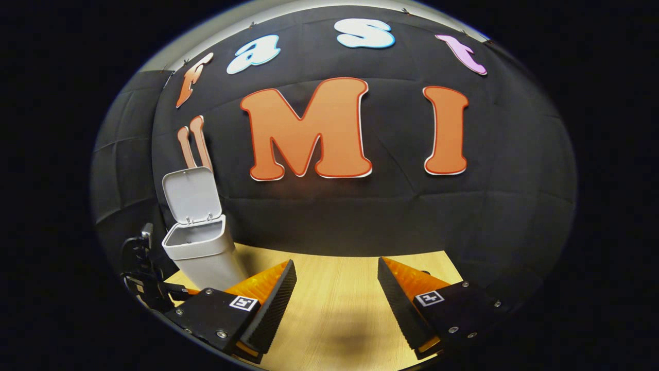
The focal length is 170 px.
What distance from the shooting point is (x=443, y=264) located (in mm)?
543

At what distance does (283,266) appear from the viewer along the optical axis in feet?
0.445

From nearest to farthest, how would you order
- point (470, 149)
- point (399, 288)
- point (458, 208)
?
1. point (399, 288)
2. point (470, 149)
3. point (458, 208)

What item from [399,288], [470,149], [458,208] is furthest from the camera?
[458,208]

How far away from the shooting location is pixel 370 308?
0.394 m

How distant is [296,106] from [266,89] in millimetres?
138

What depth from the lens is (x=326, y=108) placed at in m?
0.431

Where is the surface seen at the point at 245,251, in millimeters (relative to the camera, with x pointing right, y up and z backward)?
(-433, -346, -702)

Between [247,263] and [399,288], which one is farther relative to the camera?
[247,263]

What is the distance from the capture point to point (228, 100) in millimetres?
440

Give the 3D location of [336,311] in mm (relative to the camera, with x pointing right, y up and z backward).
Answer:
(17, -433, -393)

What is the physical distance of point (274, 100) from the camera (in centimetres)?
42.7

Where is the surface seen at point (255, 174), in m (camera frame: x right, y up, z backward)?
(-0.271, 0.064, -0.547)

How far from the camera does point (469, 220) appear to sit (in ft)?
1.750

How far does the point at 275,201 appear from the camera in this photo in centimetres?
58.7

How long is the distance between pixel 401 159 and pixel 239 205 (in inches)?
25.48

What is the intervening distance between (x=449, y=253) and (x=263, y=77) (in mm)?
1160

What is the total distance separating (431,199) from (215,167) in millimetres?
852

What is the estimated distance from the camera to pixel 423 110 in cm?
40.8

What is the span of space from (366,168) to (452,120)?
37.2 cm

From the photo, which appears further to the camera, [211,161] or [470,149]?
[211,161]

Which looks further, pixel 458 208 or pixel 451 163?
pixel 458 208

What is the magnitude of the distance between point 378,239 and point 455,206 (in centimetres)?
34.9
